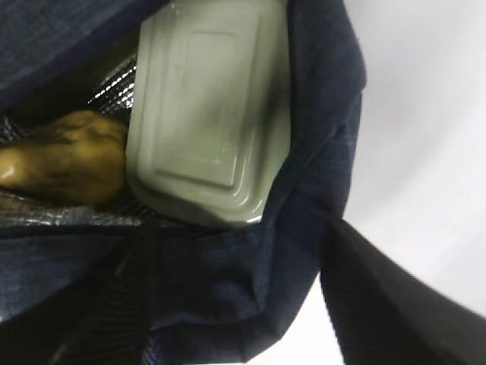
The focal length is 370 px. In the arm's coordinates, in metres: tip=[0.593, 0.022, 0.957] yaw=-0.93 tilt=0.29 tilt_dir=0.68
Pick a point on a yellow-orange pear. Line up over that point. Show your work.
Yellow-orange pear: pixel (64, 163)
Spot straight below the gripper: (240, 196)
Offset right in the picture ≈ -0.095 m
Offset up in the picture ≈ 0.017 m
Picture right, in the arm's axes = (cos(yaw), sin(yaw)) = (cos(-0.93), sin(-0.93)) = (0.598, -0.802)
Picture up, in the arm's axes = (-sin(yaw), cos(yaw)) = (0.802, 0.598)
Move = offset right × picture right + offset up × picture up = -0.095 × (0.598, -0.802) + 0.017 × (0.802, 0.598) = (-0.043, 0.086) m
Target = tip + move = (0.593, 0.022) + (-0.043, 0.086) = (0.550, 0.108) m
Length of the move = √((-0.043)² + 0.086²) = 0.096 m
Lined up to begin with (within 0.02 m)? 0.096 ≥ 0.02, so no
